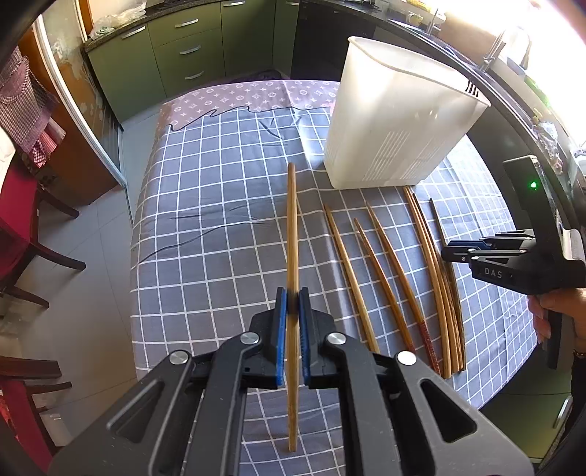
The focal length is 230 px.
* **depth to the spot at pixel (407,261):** 22.3 cm.
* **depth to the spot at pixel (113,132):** 101.6 cm.
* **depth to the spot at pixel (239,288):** 19.9 cm.
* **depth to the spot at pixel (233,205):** 23.0 cm.
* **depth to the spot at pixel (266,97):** 30.9 cm.
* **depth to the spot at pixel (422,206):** 25.4 cm.
